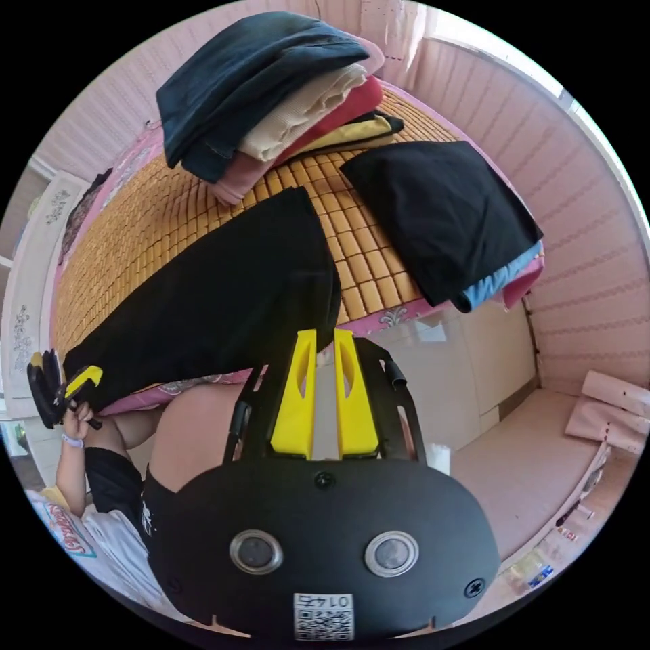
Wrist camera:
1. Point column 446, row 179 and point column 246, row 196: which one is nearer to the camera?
Point column 446, row 179.
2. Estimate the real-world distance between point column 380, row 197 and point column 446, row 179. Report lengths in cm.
14.0 centimeters.
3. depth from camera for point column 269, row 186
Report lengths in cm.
30.9 centimeters.
